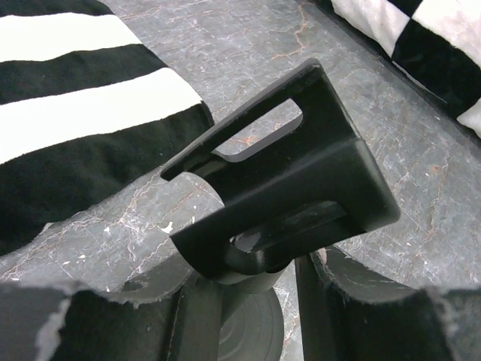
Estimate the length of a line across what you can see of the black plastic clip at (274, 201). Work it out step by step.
Physical size ≈ 4.2 cm
Edge pixels: (227, 118), (304, 254)
Apparent size = √((304 − 227)² + (254 − 118)²) = 156 px
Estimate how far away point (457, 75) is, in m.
0.460
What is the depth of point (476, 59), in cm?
43.2
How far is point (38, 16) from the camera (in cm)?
30.9
